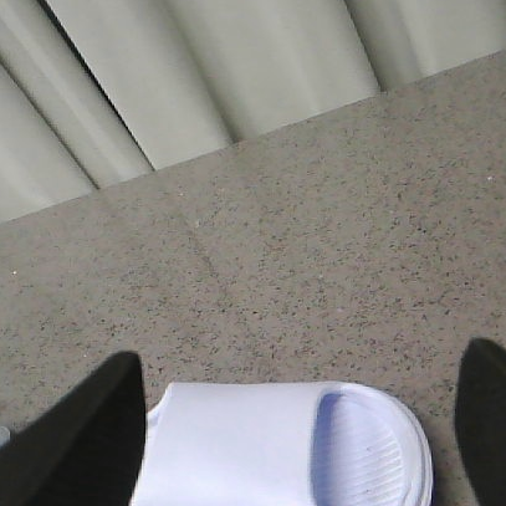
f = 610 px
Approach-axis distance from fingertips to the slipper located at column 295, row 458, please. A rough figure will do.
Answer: The slipper located at column 295, row 458 is 12 centimeters ahead.
